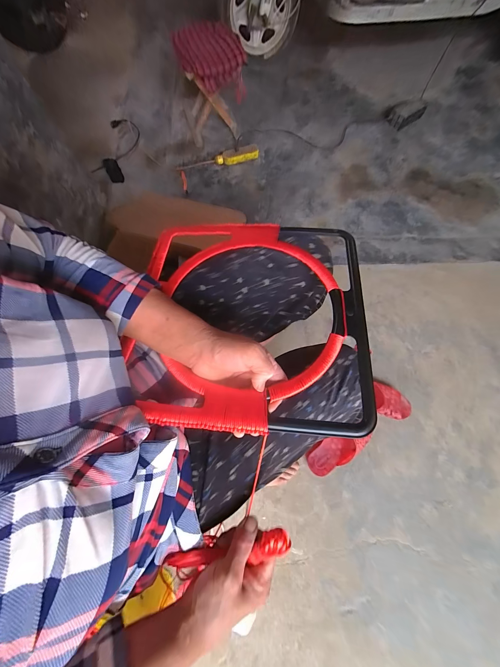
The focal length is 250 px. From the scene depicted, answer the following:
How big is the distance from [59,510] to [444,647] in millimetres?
925

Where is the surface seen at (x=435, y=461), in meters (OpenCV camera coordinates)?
(0.521, 0.358, 0.707)

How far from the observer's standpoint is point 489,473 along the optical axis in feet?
2.264

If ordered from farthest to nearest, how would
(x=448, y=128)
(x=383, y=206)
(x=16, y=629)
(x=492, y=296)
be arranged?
(x=448, y=128)
(x=383, y=206)
(x=492, y=296)
(x=16, y=629)

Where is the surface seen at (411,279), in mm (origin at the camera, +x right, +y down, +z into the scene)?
(563, -187, 877)

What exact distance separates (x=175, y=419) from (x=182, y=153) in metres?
1.330

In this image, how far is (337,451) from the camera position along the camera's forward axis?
704 millimetres

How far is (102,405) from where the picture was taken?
0.729 feet

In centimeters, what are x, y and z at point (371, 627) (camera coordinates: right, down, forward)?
(28.0, 67.9, 58.1)

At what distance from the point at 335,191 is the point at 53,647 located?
1363 mm

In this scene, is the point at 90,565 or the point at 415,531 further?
the point at 415,531

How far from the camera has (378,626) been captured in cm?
58.1

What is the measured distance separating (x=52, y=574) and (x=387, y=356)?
2.851ft

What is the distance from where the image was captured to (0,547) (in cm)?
15.0

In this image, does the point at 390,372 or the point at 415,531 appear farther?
the point at 390,372

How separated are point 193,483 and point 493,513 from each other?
85.0 centimetres

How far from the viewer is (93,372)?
0.749 ft

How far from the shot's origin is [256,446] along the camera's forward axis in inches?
12.95

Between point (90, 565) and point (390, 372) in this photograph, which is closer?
point (90, 565)

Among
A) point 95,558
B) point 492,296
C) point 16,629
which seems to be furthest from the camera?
point 492,296

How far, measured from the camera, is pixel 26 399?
18.0 centimetres

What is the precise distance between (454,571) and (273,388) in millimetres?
756

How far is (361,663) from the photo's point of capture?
56.0 cm
